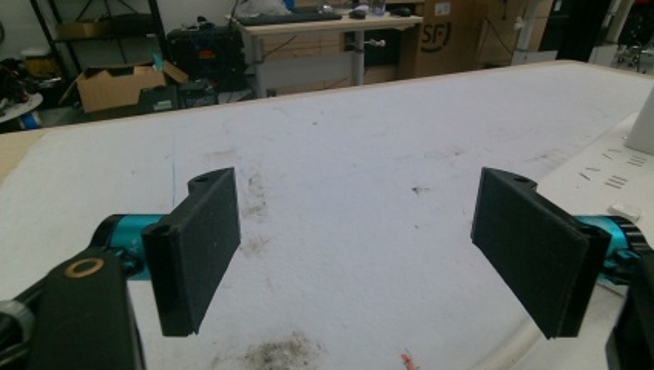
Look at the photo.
Query: How much further from the lens than point column 321, row 59 is point column 68, row 53?
Result: Looks like 0.64 metres.
Query: How far do you reckon point column 293, row 339 is from point column 321, row 59?
Result: 1.95 metres
Query: nearer the camera? point column 594, row 113 or point column 293, row 339
Result: I'd say point column 293, row 339.
Query: depth check: point column 531, row 51 vs point column 463, row 39, which is farther
Result: Point column 463, row 39, by depth.
Query: I want to know how far point column 91, row 71 is from the camera.
Result: The camera is 2.28 metres from point column 91, row 71.
